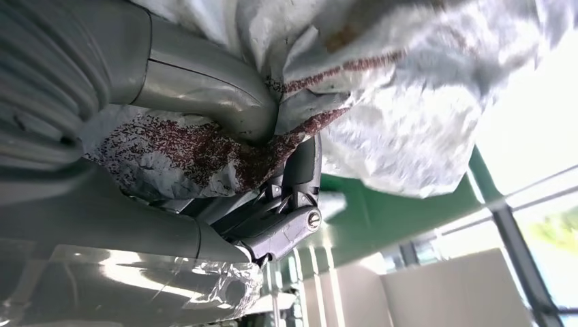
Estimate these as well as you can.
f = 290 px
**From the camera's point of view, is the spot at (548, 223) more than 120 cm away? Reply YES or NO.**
YES

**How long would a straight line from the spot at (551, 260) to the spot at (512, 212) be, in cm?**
about 37.3 cm

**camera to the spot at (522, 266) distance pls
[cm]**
about 206.2 cm

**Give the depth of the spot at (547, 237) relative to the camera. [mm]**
about 1998 mm

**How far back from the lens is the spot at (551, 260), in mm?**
about 1964 mm

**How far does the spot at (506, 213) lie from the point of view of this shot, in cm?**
about 219.5 cm

